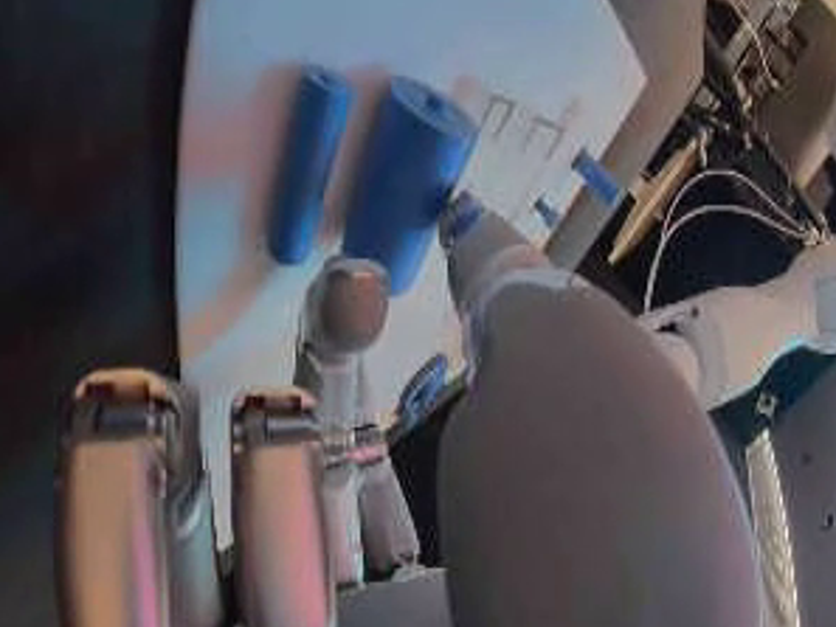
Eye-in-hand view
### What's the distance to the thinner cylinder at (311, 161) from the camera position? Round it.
0.10 m

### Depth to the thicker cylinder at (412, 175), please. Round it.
0.11 m

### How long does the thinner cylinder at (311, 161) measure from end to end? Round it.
0.05 m

